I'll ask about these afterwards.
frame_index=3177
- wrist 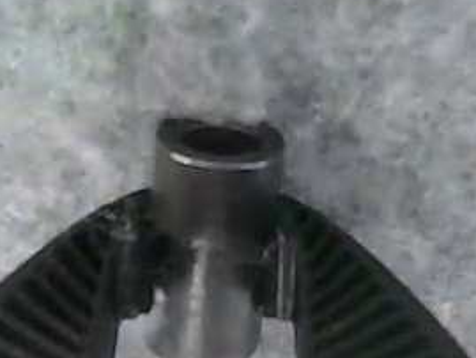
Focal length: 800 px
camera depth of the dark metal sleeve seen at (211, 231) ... 107 millimeters
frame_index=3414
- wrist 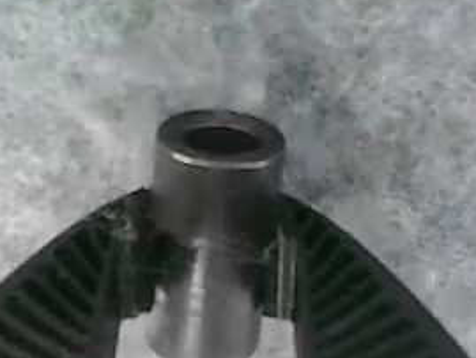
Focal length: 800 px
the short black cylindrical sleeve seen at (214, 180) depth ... 104 millimeters
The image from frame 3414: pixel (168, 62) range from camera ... 121 millimeters
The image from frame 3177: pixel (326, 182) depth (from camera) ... 122 millimeters
